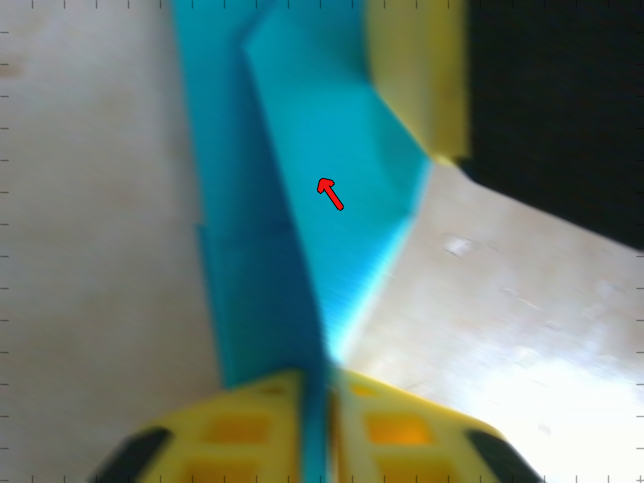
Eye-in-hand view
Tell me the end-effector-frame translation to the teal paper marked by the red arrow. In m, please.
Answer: Right by 0.001 metres, up by 0.048 metres, forward by 0.008 metres
